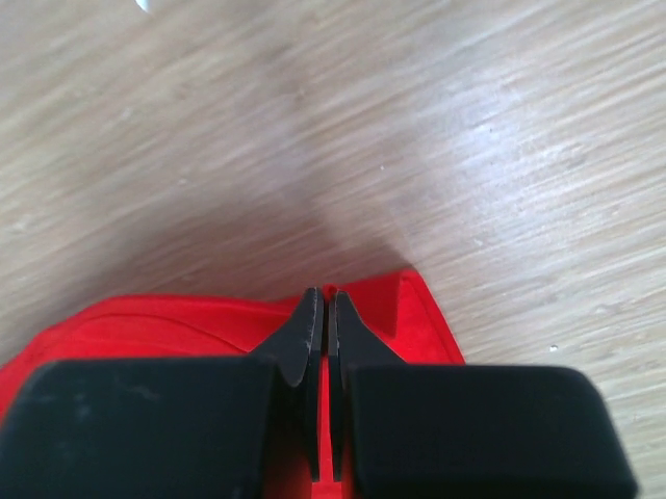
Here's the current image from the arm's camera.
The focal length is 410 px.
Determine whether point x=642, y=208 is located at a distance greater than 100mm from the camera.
yes
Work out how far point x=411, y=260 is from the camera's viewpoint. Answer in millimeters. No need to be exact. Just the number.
225
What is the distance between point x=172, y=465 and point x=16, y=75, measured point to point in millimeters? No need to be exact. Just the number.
242
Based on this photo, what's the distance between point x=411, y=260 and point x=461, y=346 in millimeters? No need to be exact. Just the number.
67
